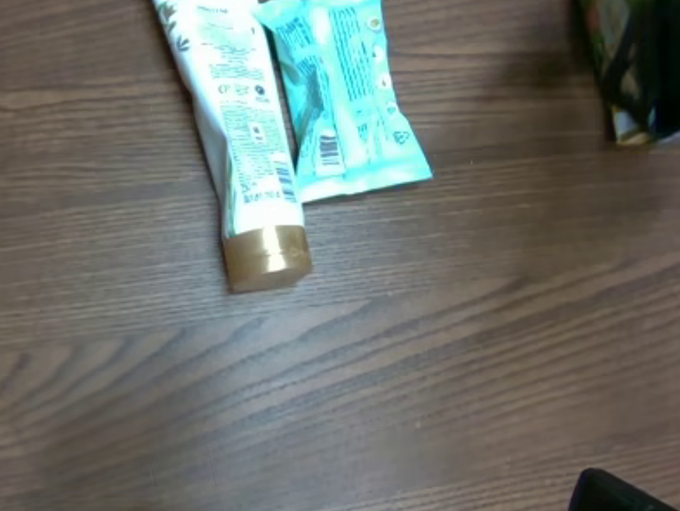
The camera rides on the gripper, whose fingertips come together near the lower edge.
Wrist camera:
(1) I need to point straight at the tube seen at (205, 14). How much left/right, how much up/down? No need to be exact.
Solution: Left 35 mm / up 79 mm
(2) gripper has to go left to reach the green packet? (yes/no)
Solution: No
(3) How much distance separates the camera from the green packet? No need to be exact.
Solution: 341 mm
